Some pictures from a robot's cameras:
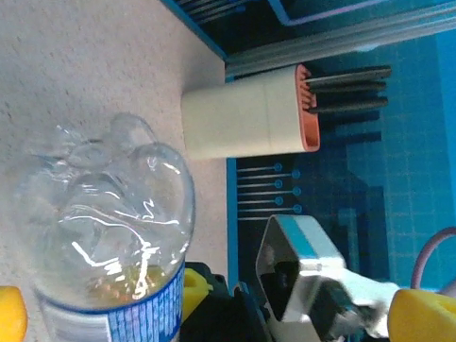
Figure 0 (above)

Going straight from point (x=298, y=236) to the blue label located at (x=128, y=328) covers 9 centimeters.
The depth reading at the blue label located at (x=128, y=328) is 13 centimeters.
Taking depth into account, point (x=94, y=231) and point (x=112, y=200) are 1 centimeter apart.
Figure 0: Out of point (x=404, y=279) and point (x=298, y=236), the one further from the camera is point (x=404, y=279).
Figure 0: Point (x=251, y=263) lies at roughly 80 centimeters from the camera.
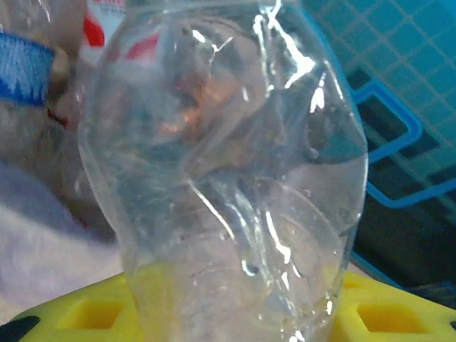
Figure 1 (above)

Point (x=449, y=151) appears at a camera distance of 48 centimeters.
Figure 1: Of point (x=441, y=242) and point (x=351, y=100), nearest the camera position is point (x=351, y=100).
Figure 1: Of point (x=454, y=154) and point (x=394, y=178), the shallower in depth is point (x=454, y=154).
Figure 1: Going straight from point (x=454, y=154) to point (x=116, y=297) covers 54 centimeters.
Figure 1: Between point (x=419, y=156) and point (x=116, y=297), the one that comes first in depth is point (x=116, y=297).
